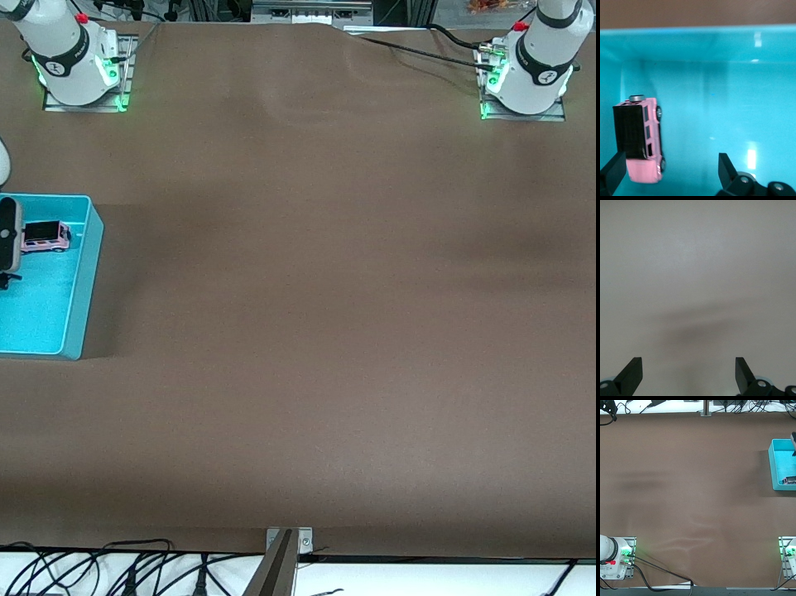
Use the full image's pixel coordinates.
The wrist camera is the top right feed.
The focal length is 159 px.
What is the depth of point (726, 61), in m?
0.217
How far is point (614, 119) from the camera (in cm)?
19.9
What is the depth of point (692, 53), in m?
0.195
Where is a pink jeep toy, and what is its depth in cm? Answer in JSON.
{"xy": [640, 139], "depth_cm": 19.6}
